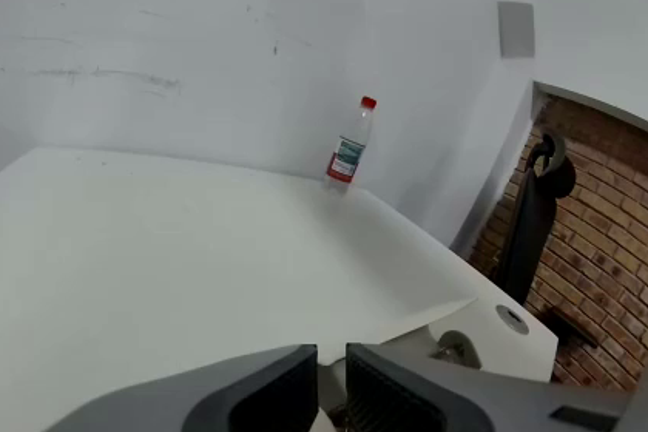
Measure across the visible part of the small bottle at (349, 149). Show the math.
True size: about 22.0 cm
Opposite edges: (334, 187), (370, 98)
Apparent size = sqrt((370 - 334)^2 + (187 - 98)^2) = 96 px
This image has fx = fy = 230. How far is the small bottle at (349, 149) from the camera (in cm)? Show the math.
Distance from the camera = focal length * true size / apparent size = 230 * 22.0 / 96 = 52.7 cm
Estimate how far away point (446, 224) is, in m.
0.98
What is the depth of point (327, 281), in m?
0.26
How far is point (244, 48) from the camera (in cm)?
38.0
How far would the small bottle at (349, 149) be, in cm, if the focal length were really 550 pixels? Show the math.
Distance from the camera = focal length * true size / apparent size = 550 * 22.0 / 96 = 126.0 cm
